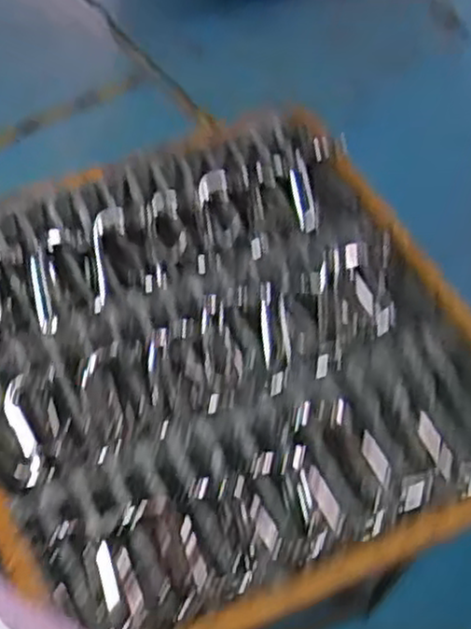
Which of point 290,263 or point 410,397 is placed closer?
point 410,397

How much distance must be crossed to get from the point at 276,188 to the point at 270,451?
0.388 metres

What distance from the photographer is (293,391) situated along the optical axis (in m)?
0.785

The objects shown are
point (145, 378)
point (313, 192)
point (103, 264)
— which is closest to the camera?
point (145, 378)

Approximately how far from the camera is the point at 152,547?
68.1 cm

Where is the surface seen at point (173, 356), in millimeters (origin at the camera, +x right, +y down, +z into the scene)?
(-67, 46, 807)

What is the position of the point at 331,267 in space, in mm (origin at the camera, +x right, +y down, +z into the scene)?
(108, -51, 884)

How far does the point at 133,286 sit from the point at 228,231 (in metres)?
0.132

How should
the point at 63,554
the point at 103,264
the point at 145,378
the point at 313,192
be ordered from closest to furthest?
1. the point at 63,554
2. the point at 145,378
3. the point at 103,264
4. the point at 313,192

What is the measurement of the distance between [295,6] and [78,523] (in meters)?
1.830

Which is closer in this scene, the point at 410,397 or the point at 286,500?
the point at 286,500

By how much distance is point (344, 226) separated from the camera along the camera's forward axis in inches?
36.13

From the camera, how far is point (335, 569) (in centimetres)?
65.1

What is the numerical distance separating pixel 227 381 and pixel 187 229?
226mm

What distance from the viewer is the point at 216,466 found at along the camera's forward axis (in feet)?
2.364

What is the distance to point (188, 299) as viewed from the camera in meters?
0.842

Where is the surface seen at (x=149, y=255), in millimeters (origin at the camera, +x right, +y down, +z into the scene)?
(-101, -68, 876)

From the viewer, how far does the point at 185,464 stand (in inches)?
28.17

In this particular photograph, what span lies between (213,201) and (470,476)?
1.403 ft

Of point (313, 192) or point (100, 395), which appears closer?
point (100, 395)

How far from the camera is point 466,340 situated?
33.97 inches

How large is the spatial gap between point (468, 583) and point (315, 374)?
0.740 meters

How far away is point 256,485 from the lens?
0.716 meters
